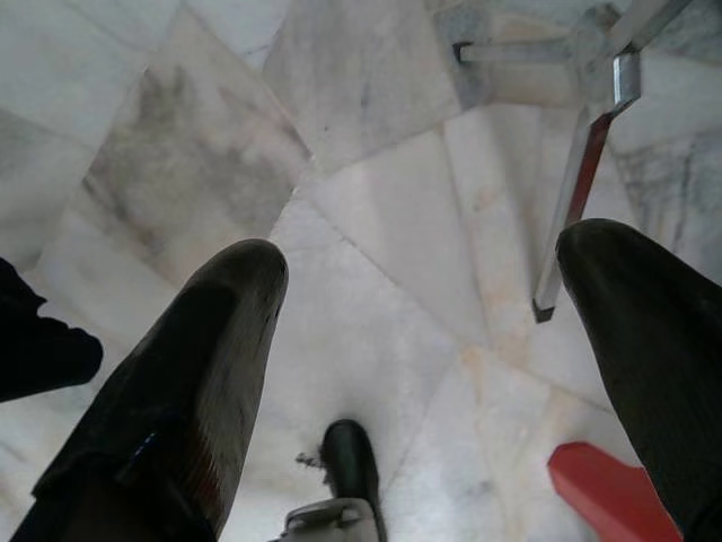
**Question:** How far does the spot at pixel (x=539, y=261) sit from the spot at pixel (x=105, y=120) in inches?
**Answer:** 27.5 in

**Question:** Would you say the marble floor near (x=372, y=146) lies more than 20 in from where the camera is? Answer yes or no.
**Answer:** Yes

**Question:** Checking: how far is the spot at pixel (x=678, y=244) from the marble floor near (x=372, y=146) in inches?
**Answer:** 18.4 in

**Question:** What depth does the camera see the spot at pixel (x=539, y=261) at in inches?
**Answer:** 25.9 in

